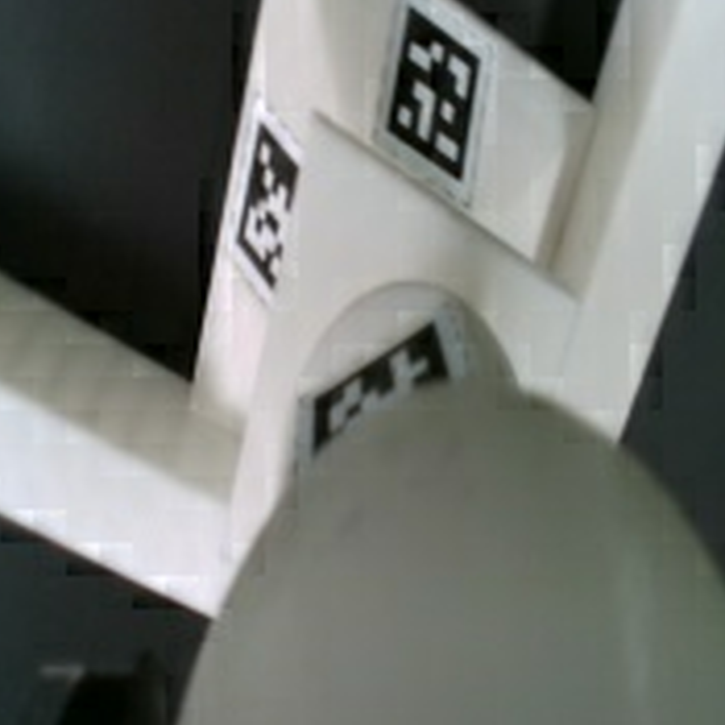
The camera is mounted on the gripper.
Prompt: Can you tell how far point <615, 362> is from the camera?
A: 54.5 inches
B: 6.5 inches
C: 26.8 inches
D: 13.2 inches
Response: B: 6.5 inches

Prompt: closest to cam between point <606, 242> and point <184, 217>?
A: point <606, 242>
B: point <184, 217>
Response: A: point <606, 242>

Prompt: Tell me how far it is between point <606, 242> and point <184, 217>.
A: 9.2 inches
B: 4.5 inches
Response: B: 4.5 inches

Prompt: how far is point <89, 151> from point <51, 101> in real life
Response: 0.4 inches

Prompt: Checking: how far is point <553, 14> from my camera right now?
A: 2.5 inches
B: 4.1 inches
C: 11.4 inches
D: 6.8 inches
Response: D: 6.8 inches

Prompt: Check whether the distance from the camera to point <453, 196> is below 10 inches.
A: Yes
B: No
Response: A: Yes

